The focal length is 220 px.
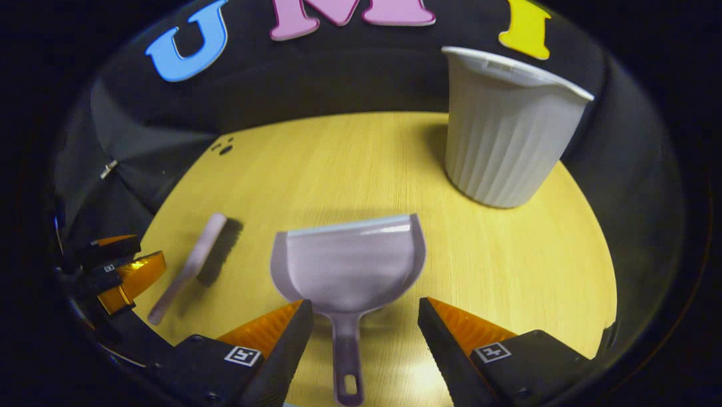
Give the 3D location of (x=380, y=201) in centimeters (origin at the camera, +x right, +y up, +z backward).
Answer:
(3.2, 0.4, -33.6)

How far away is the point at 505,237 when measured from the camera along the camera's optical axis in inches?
10.13

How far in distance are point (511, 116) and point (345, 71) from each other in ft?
1.193

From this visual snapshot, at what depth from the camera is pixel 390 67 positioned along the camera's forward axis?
0.365 metres

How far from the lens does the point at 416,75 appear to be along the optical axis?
0.376 meters

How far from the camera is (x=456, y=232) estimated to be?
278 mm

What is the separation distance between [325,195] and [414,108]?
1.089 ft

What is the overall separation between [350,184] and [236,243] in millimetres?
236

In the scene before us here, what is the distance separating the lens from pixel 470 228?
0.914ft

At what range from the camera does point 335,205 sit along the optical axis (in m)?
0.342

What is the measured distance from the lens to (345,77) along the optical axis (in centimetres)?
39.5

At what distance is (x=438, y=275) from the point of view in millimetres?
243

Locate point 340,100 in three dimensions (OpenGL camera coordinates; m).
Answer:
(-0.050, 0.285, -0.459)

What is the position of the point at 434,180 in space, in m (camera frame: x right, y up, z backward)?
(0.125, 0.045, -0.347)

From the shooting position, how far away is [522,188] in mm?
231

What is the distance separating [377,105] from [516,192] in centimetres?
38.4

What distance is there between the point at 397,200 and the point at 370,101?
0.305 metres

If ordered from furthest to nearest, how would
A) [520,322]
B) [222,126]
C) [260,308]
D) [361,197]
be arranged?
1. [222,126]
2. [361,197]
3. [260,308]
4. [520,322]

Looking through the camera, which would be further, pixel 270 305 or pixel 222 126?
pixel 222 126

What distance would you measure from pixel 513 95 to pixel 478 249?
22.5 cm

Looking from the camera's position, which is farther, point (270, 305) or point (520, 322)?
point (270, 305)

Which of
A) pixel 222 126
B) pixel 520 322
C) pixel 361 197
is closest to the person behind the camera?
pixel 520 322

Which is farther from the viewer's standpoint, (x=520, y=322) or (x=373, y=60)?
(x=373, y=60)
